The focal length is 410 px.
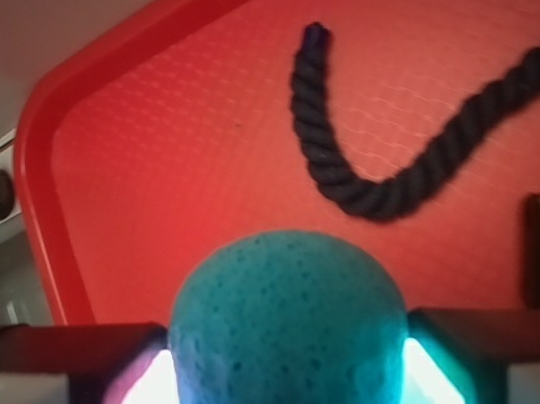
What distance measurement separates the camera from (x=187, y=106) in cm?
24.1

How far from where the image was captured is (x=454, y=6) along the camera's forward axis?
200 millimetres

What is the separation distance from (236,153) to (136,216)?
0.236 feet

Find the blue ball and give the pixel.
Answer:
[288,357]

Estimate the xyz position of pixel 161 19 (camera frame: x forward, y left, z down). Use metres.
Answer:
(0.240, 0.064, -0.108)

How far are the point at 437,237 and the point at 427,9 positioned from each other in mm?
115

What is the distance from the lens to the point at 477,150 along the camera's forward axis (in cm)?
19.2

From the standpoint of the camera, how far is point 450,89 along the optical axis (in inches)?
7.84

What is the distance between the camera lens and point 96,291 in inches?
10.00

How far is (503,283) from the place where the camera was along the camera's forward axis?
0.616ft

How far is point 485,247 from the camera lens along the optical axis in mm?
189

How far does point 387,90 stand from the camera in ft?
0.685

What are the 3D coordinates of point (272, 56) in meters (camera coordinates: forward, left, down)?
(0.228, -0.001, -0.081)

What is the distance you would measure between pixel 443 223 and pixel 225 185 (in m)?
0.115

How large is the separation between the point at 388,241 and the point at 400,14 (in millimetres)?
117
